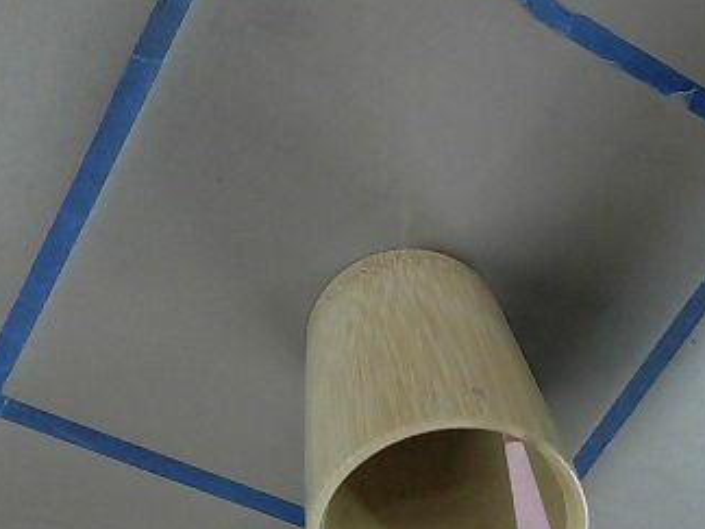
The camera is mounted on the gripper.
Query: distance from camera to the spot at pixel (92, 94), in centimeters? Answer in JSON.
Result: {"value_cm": 36.7}
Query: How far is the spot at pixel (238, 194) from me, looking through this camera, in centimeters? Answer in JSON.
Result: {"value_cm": 38.4}
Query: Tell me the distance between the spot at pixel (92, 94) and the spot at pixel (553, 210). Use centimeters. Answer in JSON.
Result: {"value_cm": 17.5}
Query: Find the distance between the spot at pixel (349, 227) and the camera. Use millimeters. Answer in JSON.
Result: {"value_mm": 390}
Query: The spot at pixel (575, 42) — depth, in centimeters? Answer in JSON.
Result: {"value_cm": 36.0}
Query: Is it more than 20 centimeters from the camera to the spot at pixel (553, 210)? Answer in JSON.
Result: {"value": true}
